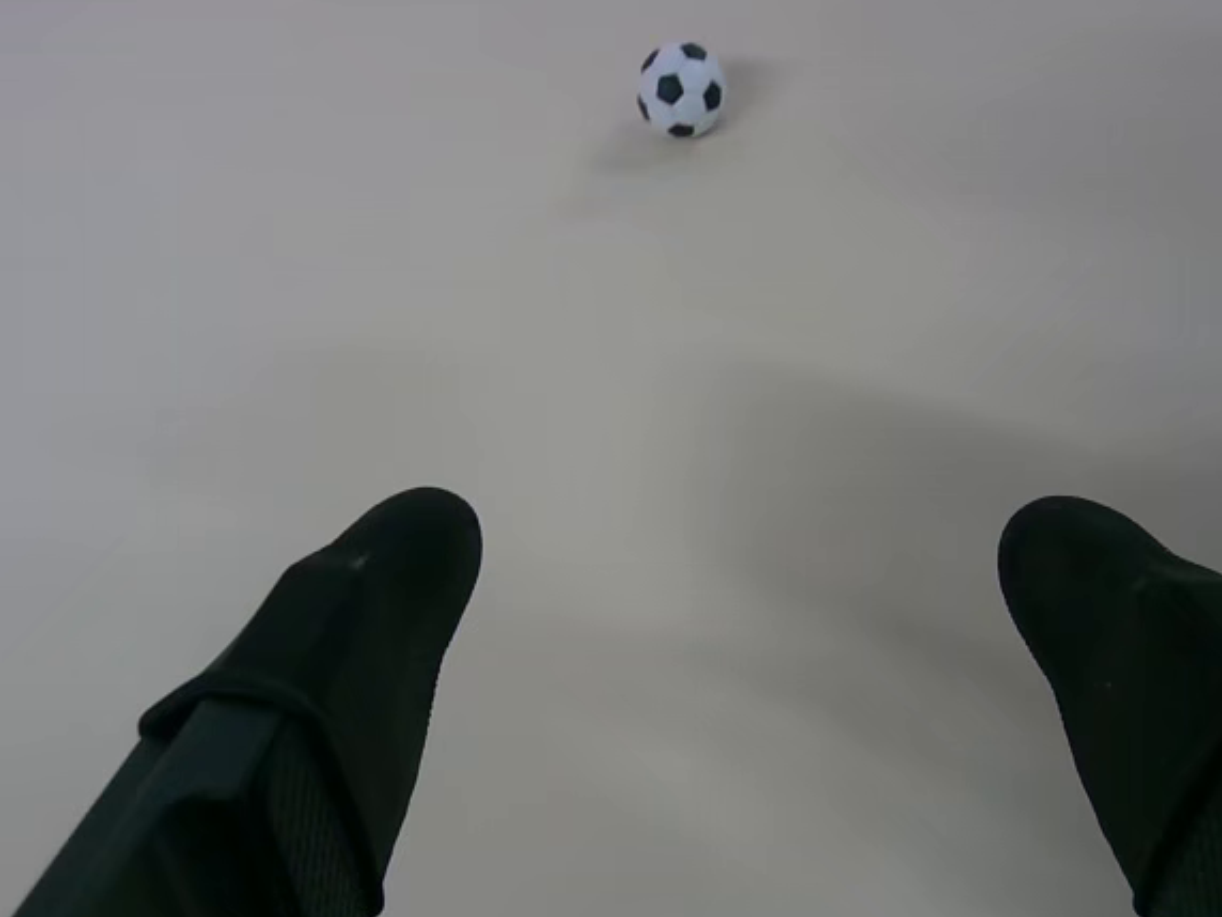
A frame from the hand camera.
What gripper opening do I need for the soccer ball, in cm?
=> 2.2 cm
